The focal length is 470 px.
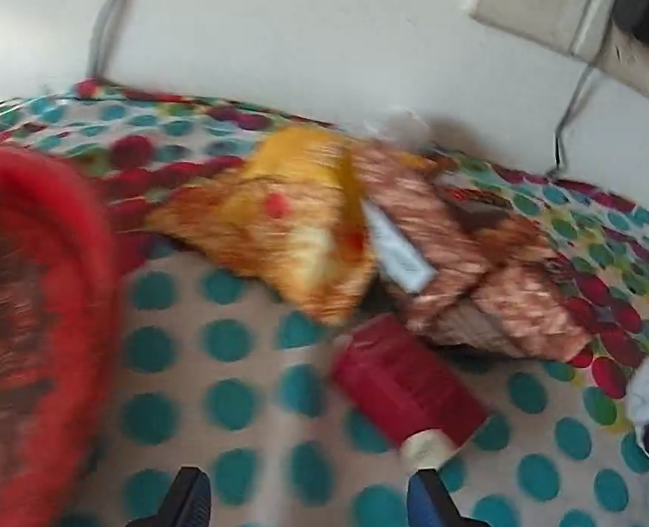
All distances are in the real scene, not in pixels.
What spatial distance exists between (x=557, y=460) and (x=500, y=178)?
0.234 metres

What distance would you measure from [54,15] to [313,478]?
16.26 inches

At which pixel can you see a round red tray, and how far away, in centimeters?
(71, 254), 22.5 centimeters

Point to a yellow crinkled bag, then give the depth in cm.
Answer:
(293, 223), 22.6 cm

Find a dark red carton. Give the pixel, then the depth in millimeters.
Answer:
[407,391], 168 millimeters

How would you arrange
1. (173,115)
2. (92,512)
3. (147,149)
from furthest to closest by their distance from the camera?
1. (173,115)
2. (147,149)
3. (92,512)

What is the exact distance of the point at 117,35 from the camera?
334 millimetres

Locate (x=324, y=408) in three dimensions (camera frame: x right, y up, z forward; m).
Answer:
(0.000, -0.058, 0.179)

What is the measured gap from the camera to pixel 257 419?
0.587ft

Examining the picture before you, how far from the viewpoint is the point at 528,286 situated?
16.1cm

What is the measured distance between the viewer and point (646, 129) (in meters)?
0.320

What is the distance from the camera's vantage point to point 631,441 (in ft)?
0.649

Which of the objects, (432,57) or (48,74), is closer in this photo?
(432,57)

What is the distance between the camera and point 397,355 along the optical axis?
0.579ft

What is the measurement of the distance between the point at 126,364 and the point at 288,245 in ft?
0.300

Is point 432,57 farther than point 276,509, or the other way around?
point 432,57

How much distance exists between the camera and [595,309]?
0.872 ft

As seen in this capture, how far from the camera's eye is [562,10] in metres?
0.270

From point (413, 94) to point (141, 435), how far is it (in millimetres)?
310

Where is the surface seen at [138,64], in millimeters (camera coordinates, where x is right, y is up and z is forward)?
(-154, 177, 352)
